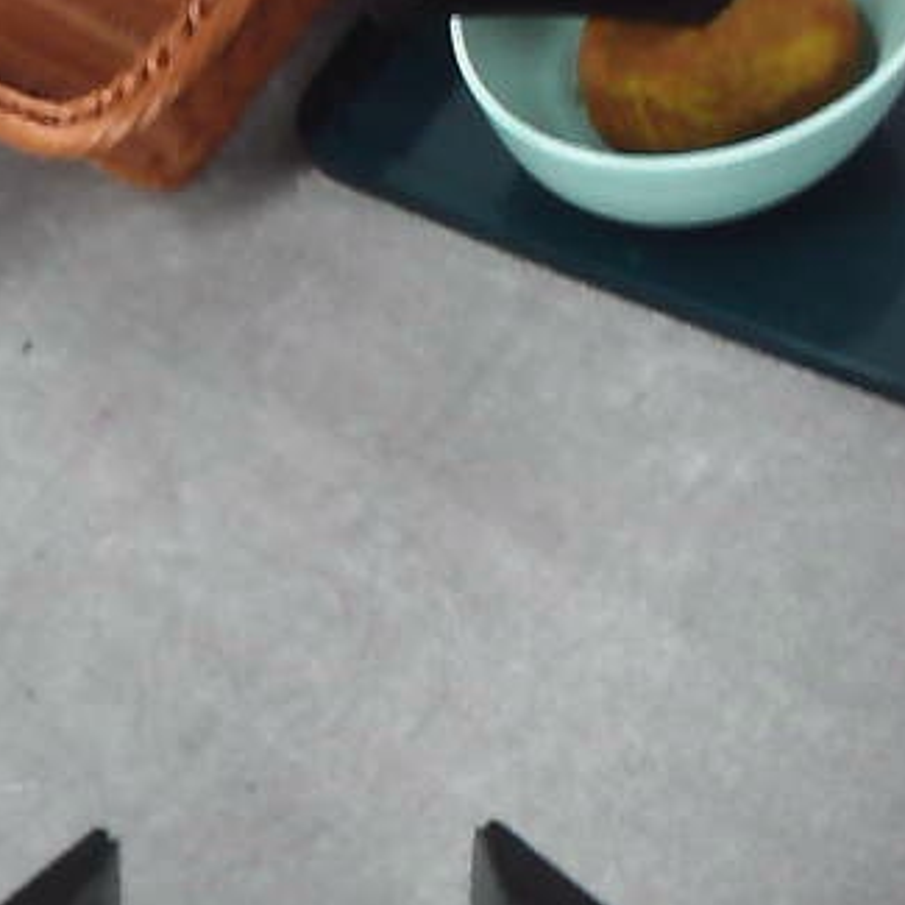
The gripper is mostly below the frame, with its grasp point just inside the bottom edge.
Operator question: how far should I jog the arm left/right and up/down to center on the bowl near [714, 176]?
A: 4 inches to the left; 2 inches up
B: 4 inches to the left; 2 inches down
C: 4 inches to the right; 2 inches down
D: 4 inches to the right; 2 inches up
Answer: D: 4 inches to the right; 2 inches up
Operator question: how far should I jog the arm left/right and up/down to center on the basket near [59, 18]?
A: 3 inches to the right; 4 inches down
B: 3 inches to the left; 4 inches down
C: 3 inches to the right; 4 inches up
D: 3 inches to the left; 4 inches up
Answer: D: 3 inches to the left; 4 inches up
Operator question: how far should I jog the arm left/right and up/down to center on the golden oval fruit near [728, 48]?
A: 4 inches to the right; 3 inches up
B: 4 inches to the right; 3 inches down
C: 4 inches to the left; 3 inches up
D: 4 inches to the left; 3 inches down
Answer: A: 4 inches to the right; 3 inches up
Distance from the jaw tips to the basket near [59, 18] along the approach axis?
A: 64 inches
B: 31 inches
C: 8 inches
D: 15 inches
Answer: D: 15 inches
